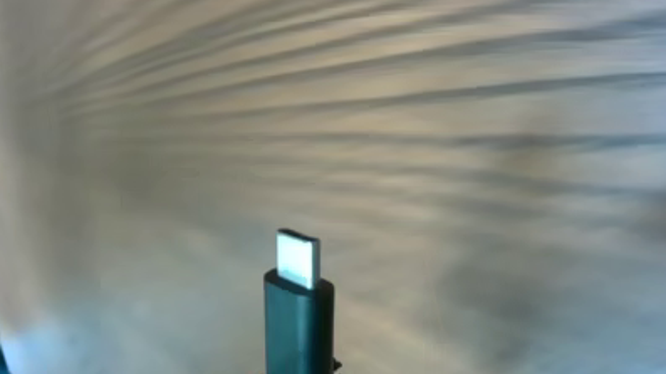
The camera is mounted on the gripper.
<question>Say whether pixel 621,280 is located less than 50 mm from the camera that shot this.
A. Yes
B. No</question>
<answer>B</answer>
<question>Pixel 29,232 nearer to the lens than pixel 385,181?
A. No
B. Yes</question>
<answer>A</answer>
<question>Tell me the distance from the viewpoint to pixel 349,332.
A. 165 mm
B. 319 mm</question>
<answer>A</answer>
<question>How far is pixel 489,356 from me, looking through this camera?
A. 74 mm
B. 130 mm</question>
<answer>B</answer>
<question>What's the depth of pixel 106,175 in this frame?
A. 36 mm
B. 142 mm
C. 281 mm
D. 72 mm</question>
<answer>C</answer>
<question>For this image, determine the depth of pixel 576,49.
A. 48 mm
B. 99 mm</question>
<answer>B</answer>
<question>Pixel 385,181 is how far from pixel 29,232?
A. 420 mm
B. 744 mm
C. 238 mm
D. 134 mm</question>
<answer>A</answer>
